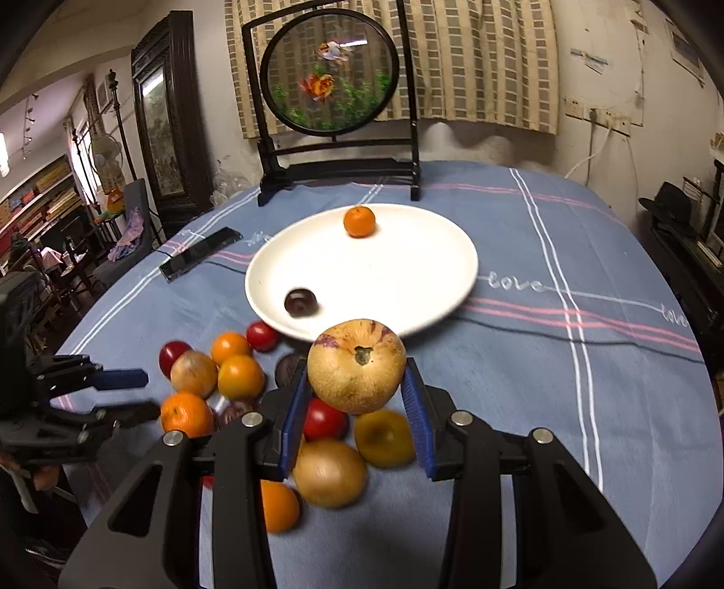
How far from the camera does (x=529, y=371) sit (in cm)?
19.0

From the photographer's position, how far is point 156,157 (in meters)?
1.303

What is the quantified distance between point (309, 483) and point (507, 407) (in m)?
0.146

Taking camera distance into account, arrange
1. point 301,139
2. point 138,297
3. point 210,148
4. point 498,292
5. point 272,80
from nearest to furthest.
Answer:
1. point 498,292
2. point 138,297
3. point 272,80
4. point 301,139
5. point 210,148

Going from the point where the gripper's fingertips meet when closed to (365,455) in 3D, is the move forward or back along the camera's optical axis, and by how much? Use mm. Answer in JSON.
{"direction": "forward", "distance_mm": 19}

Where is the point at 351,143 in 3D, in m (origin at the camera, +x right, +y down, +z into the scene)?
(-0.014, -0.314, 0.515)

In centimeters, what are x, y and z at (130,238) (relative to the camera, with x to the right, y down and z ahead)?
(-167.3, -41.8, 150.0)

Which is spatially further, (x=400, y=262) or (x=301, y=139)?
(x=301, y=139)

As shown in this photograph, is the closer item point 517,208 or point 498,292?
point 498,292

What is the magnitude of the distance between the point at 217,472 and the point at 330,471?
10.2 centimetres

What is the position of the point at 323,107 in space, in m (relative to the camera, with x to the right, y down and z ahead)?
(-0.073, -0.389, 0.480)

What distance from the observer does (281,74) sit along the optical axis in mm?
439

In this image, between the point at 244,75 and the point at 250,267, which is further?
the point at 244,75

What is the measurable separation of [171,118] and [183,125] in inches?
4.31

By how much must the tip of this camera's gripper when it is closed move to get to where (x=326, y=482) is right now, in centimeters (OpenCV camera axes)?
(-1.9, 6.8, 0.1)

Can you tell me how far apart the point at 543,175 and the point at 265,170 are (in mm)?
663

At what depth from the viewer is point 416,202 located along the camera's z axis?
484 millimetres

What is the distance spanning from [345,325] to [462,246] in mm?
226

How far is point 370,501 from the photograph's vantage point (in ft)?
0.454

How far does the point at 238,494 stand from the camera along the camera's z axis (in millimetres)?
45

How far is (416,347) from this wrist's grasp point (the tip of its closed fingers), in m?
0.112

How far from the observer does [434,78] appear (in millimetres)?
804

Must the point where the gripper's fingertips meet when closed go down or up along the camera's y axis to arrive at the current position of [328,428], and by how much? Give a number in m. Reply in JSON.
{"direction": "down", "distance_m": 0.050}

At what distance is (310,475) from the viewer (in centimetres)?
13.4

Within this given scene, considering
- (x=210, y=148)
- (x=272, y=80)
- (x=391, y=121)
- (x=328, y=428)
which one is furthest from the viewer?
(x=210, y=148)

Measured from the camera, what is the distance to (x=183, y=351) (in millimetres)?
214

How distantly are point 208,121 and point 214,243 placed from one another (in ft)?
4.652
